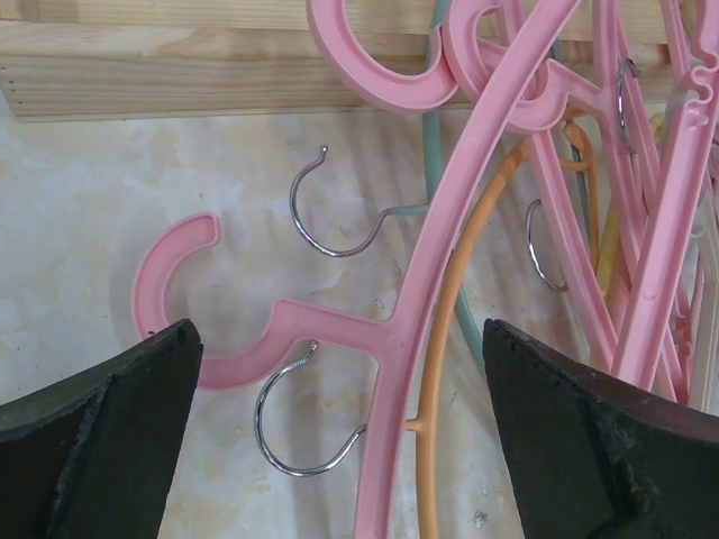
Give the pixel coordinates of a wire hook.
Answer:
(266, 450)

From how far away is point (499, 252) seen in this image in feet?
1.053

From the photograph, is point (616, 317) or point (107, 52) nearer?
point (107, 52)

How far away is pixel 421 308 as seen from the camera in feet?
0.685

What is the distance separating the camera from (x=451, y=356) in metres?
0.287

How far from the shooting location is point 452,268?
0.244 meters

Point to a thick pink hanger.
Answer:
(419, 292)

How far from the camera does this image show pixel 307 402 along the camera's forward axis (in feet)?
0.817

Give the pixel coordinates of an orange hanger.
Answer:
(442, 338)

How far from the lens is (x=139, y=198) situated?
247 mm

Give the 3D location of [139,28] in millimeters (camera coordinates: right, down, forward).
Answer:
(-101, -111, 218)

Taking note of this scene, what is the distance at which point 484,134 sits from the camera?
211 millimetres

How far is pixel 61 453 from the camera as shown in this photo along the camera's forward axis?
0.242 feet

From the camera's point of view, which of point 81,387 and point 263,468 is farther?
point 263,468

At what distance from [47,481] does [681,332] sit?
297mm

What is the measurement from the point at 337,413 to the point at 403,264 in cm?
9.6

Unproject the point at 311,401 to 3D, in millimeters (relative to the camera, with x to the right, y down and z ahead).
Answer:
(-25, 68, 250)

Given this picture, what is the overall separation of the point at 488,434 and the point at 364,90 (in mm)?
201

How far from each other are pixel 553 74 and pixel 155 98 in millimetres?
207

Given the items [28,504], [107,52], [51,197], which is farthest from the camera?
[51,197]
